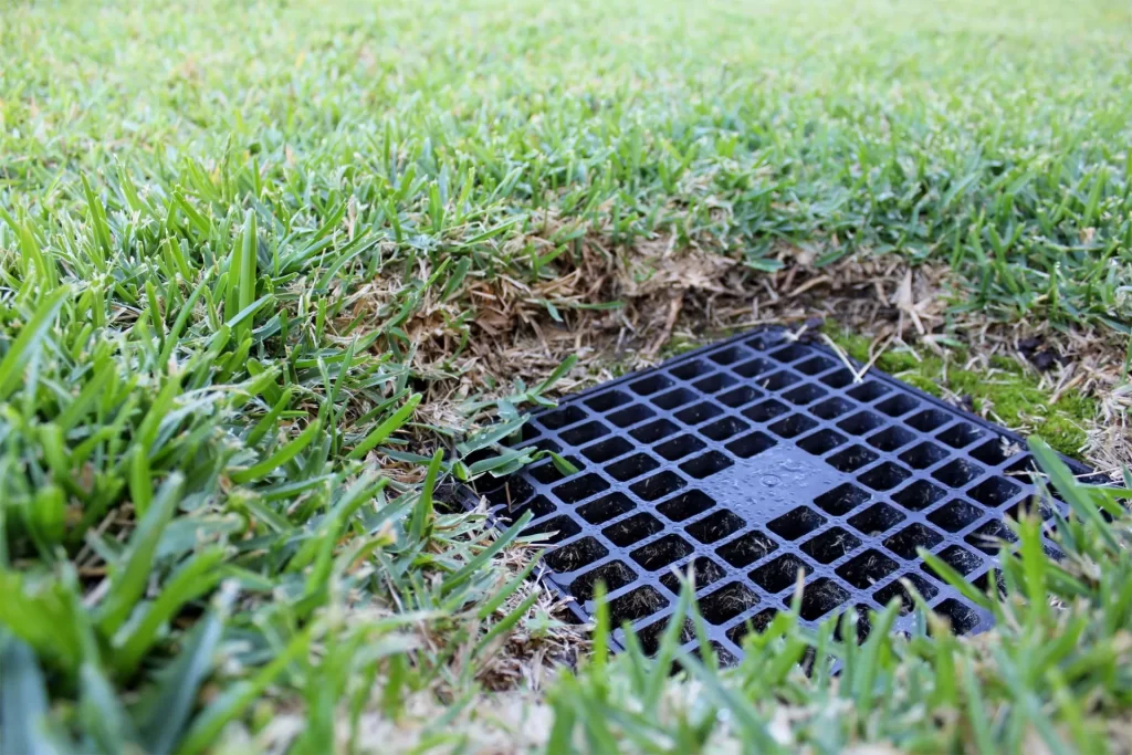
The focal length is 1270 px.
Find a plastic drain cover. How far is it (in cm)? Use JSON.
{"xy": [764, 492], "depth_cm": 81.8}
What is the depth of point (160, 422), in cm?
62.9
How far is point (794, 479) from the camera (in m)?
0.831
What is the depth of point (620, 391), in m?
0.923
